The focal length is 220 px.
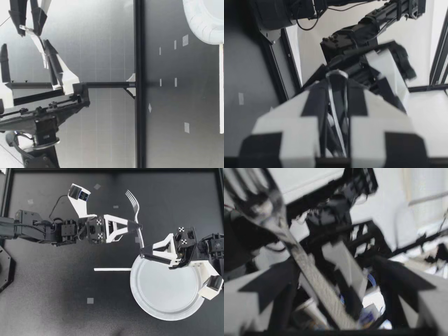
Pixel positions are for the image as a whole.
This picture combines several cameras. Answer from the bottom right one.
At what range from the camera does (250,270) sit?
0.65 m

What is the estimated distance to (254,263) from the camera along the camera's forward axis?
68.0cm

